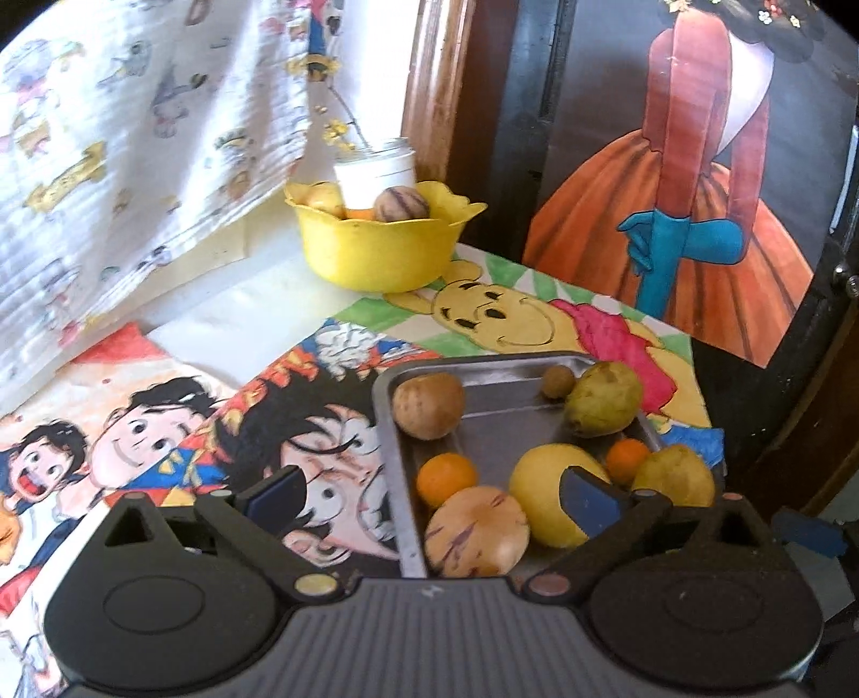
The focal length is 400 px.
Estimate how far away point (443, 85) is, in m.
0.417
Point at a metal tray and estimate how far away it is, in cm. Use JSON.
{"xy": [508, 417], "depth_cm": 29.0}
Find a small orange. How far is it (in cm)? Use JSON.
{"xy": [445, 473], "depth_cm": 21.1}
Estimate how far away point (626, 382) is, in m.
0.253
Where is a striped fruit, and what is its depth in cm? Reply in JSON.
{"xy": [398, 202], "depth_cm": 32.1}
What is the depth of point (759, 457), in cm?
71.1
